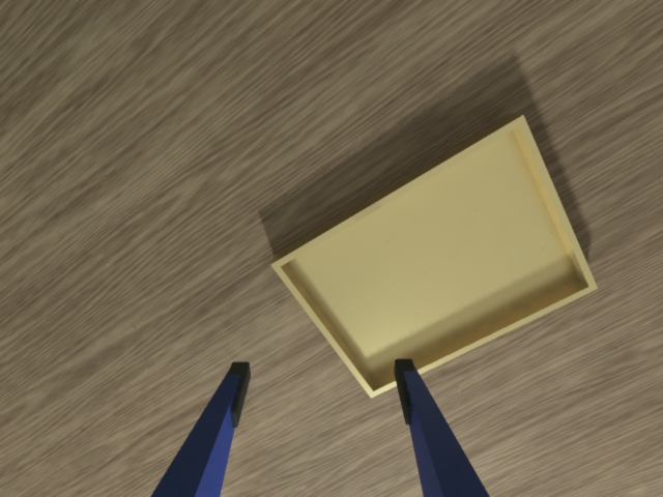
[request] Along the viewing direction, how far away is pixel (486, 76) (centimetres)?
[reply] 21.7
[request] Nearer to camera: pixel (16, 272), or pixel (45, 71)?
[reply] pixel (45, 71)
[request] The tray at pixel (440, 259) is how far from the camera (centimetres)?
[reply] 25.4
[request] Which object, pixel (347, 446) or pixel (108, 221), has more distance to the camera?
[reply] pixel (347, 446)
[request] How far away from the viewer does pixel (226, 339) sit (centimetres)?
[reply] 28.0
